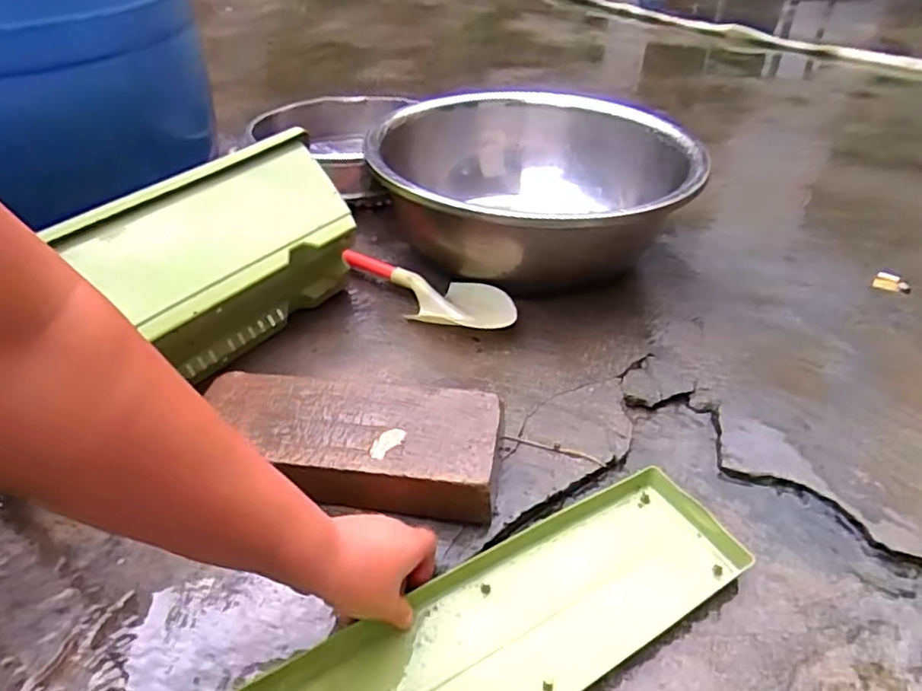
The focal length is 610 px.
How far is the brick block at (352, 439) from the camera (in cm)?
58.9
